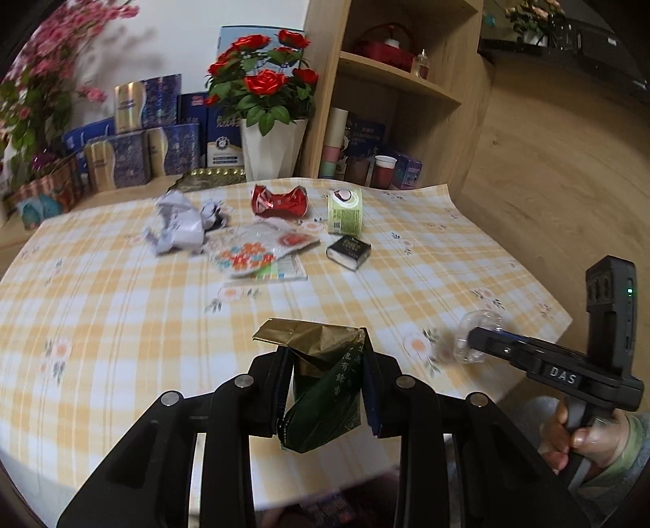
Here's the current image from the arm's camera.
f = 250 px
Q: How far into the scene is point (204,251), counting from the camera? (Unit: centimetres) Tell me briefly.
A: Point (204,251) has a depth from the camera of 33.2 centimetres.
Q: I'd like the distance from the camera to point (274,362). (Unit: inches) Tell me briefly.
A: The estimated depth of point (274,362) from the camera is 3.3 inches.
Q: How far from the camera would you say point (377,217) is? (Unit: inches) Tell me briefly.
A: Along the camera's viewing axis, point (377,217) is 20.2 inches out.
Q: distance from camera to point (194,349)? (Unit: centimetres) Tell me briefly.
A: The camera is separated from point (194,349) by 21.3 centimetres.
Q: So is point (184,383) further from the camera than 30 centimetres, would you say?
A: No.
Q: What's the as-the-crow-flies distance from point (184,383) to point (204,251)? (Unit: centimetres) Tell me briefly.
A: The actual distance between point (184,383) and point (204,251) is close to 20.2 centimetres.
